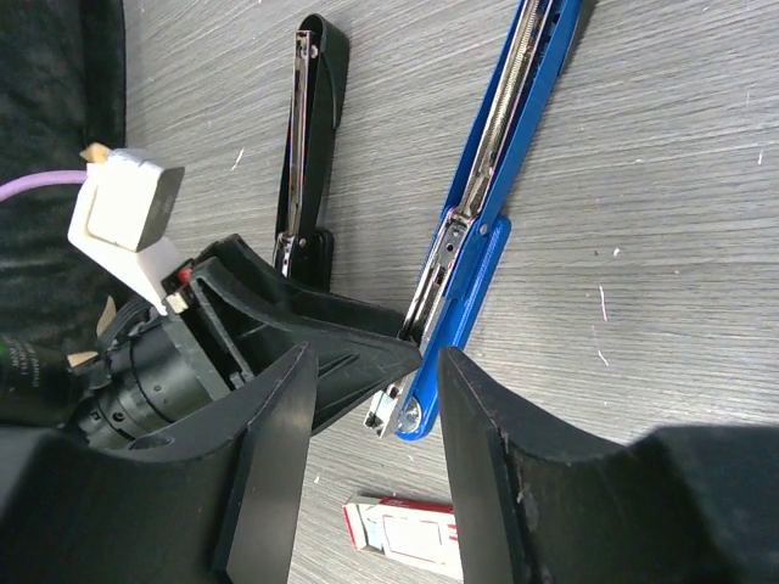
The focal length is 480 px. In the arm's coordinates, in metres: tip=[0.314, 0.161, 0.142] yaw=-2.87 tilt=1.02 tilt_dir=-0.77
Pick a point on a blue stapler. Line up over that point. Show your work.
Blue stapler: pixel (548, 27)
Spot straight below the gripper: (538, 322)
Error right in the image: about 0.016 m
Error up in the image: about 0.135 m
Image right, in the arm's axes = (cos(yaw), sin(yaw)) = (cos(-2.87), sin(-2.87)) = (-0.963, -0.268)
Image up, in the arm's axes = (-sin(yaw), cos(yaw)) = (0.268, -0.963)
Move = error right * image right + error up * image up = 0.016 * (-0.963, -0.268) + 0.135 * (0.268, -0.963) = (0.021, -0.134) m
Target = tip + move = (0.314, 0.161) + (0.021, -0.134) = (0.335, 0.027) m
Length of the move = sqrt(0.021^2 + (-0.134)^2) = 0.136 m
Lined up already (within 0.02 m)? 0.136 >= 0.02, so no
